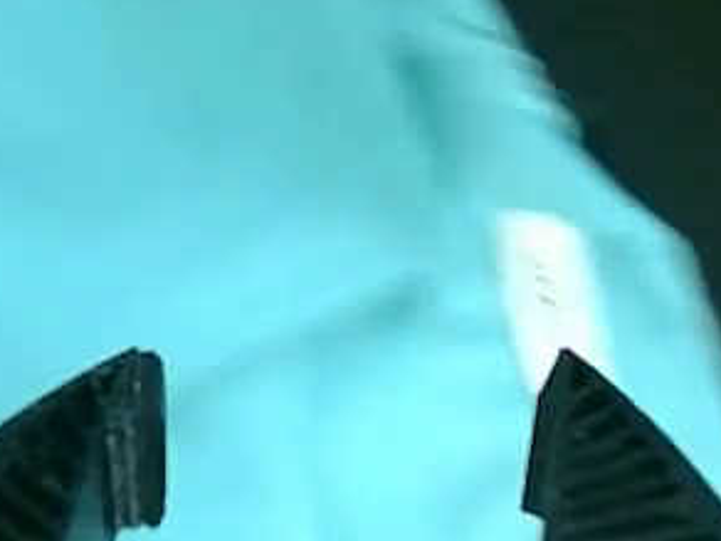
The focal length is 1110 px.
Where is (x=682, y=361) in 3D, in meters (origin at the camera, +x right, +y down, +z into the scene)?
(0.048, 0.014, 0.175)

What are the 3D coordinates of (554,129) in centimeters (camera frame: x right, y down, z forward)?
(2.9, -2.1, 17.2)

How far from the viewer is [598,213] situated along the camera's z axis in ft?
0.57

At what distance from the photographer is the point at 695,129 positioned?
6.69 inches

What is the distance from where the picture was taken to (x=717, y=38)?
169 mm

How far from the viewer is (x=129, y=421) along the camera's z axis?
0.391ft

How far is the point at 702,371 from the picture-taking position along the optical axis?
175mm

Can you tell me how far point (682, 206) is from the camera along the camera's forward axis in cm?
17.2

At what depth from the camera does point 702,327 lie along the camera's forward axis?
0.17 meters

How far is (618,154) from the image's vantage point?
171 millimetres

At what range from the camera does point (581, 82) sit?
16.9cm

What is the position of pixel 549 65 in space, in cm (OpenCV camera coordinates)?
(2.8, -3.1, 17.0)
